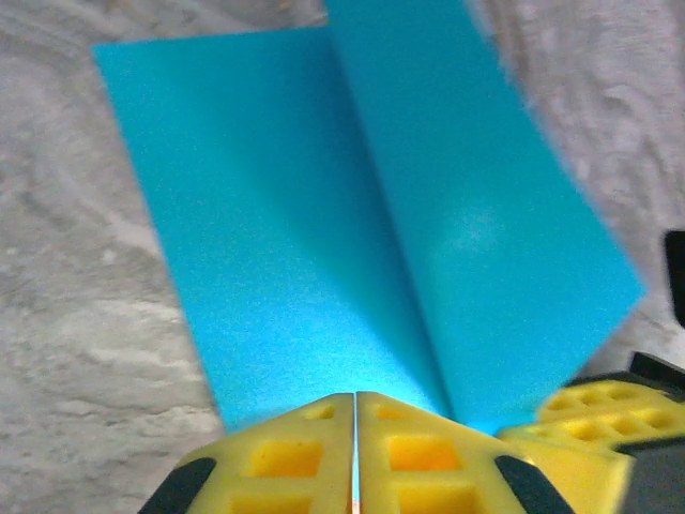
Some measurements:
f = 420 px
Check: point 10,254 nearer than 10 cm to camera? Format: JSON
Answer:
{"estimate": true}
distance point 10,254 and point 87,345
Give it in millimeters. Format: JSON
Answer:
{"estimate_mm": 21}
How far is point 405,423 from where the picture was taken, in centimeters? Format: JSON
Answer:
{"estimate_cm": 7.4}
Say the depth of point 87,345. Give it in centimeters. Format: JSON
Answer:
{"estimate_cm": 8.2}
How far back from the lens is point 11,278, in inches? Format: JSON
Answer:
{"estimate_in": 2.9}
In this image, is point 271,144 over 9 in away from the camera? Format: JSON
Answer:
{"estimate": false}
